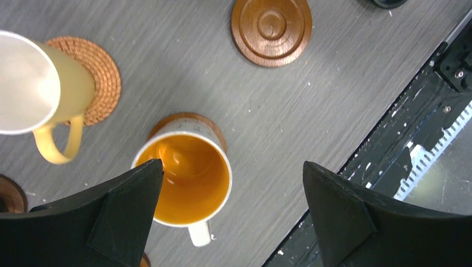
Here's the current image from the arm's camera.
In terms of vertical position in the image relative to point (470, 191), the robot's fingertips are further up.
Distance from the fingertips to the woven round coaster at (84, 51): 10.1 inches.
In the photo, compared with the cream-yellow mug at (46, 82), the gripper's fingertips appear lower.
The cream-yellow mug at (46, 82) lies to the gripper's left.
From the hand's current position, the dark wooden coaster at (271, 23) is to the right.
